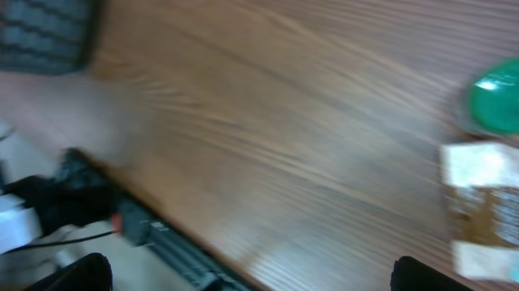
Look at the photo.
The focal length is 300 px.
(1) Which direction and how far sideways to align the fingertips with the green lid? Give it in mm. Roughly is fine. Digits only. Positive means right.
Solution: +217
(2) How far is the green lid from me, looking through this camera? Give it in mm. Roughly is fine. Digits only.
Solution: 249
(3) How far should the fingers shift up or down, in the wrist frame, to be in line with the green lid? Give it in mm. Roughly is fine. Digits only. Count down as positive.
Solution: -23
